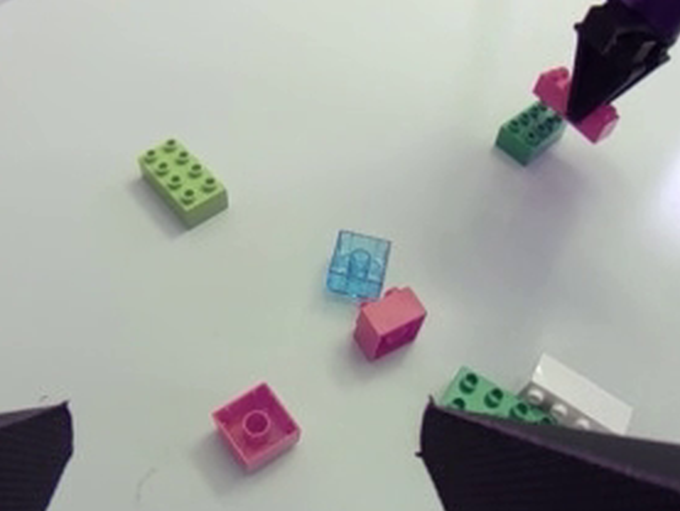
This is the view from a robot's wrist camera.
### Report the point-to-point distance between pixel (614, 320) and the small red brick at (256, 426).
The distance is about 24.0 centimetres.

### the depth at pixel (251, 89)?
Approximately 43.5 centimetres.

### What distance is pixel (614, 320) from the camera at?
That's 33.8 centimetres.

